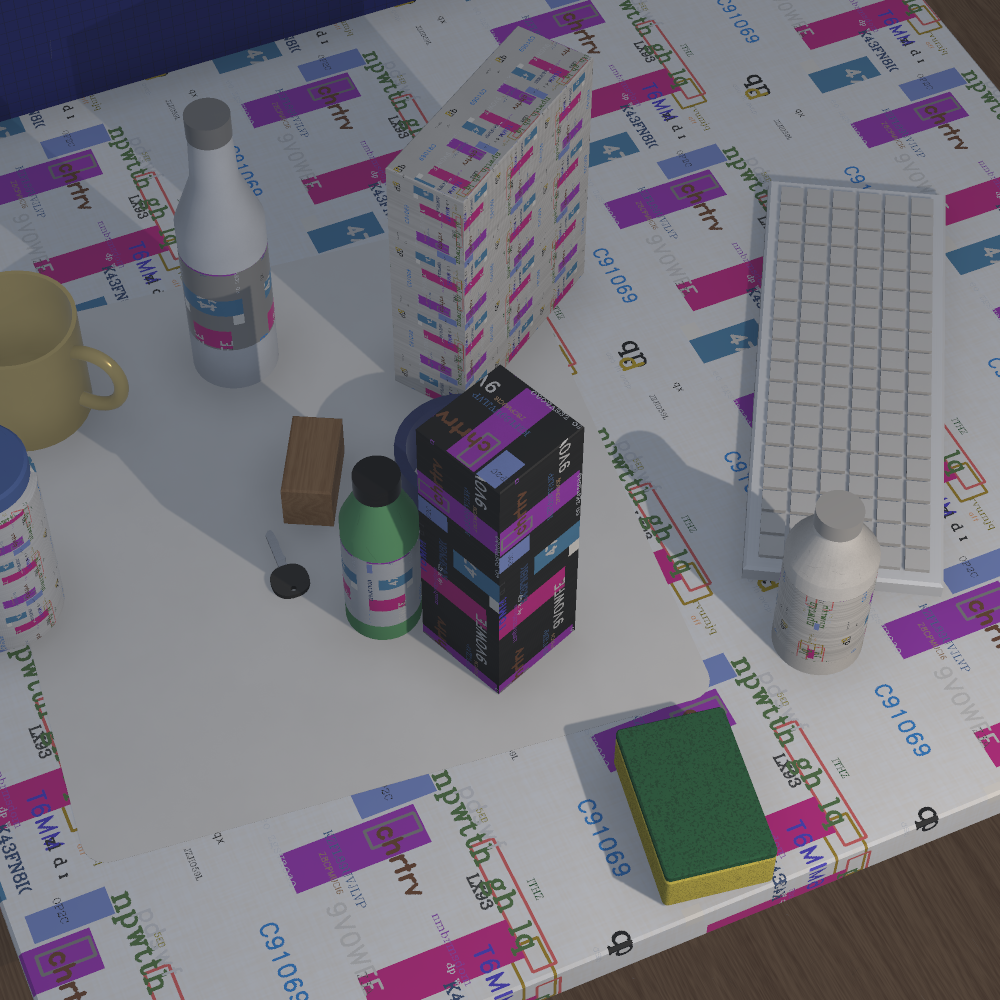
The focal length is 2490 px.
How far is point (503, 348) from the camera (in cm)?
172.1
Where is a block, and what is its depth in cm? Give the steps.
Pixel: (312, 471)
Edges: (305, 524), (320, 417)
Apparent size = √((320 - 305)² + (524 - 417)²) = 108 px
True size ≈ 7.3 cm
Depth = focal length × true size / apparent size = 2490 × 7.3 / 108 = 168.3 cm
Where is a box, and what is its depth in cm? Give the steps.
Pixel: (499, 526)
Edges: (419, 529), (579, 529)
Apparent size = 579 - 419 = 160 px
True size ≈ 9.7 cm
Depth = focal length × true size / apparent size = 2490 × 9.7 / 160 = 151.0 cm
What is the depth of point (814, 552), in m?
1.507
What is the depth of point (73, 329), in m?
1.648
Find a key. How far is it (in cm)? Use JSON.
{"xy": [286, 573], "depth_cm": 162.7}
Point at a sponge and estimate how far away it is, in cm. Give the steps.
Pixel: (694, 806)
Edges: (665, 719), (725, 891)
Apparent size = √((725 - 665)² + (891 - 719)²) = 182 px
True size ≈ 11.1 cm
Depth = focal length × true size / apparent size = 2490 × 11.1 / 182 = 151.9 cm
